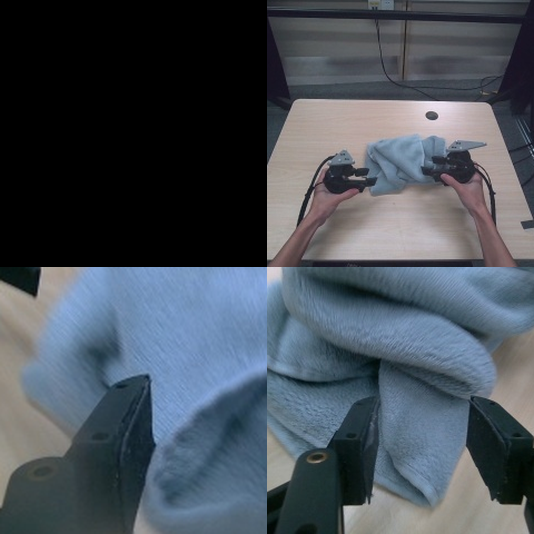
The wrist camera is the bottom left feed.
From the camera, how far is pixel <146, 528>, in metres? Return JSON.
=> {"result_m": 0.183}
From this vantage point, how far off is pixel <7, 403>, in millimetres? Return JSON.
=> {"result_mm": 265}
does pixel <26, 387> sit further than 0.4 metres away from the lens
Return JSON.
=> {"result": false}
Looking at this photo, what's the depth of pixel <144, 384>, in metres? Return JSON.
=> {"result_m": 0.101}
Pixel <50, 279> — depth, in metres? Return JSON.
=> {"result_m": 0.340}
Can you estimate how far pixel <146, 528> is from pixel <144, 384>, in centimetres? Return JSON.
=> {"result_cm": 10.5}
